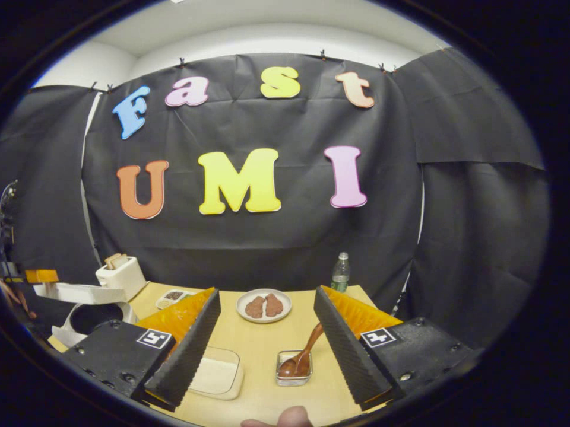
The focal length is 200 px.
the spot at pixel [109, 248] distance from the spoon at [303, 356] ... 107.6 cm.
the spot at pixel [242, 204] distance from the spot at pixel [326, 252] ... 44.5 cm.
the spot at pixel [301, 254] distance from the spot at pixel [236, 166] ... 52.8 cm.
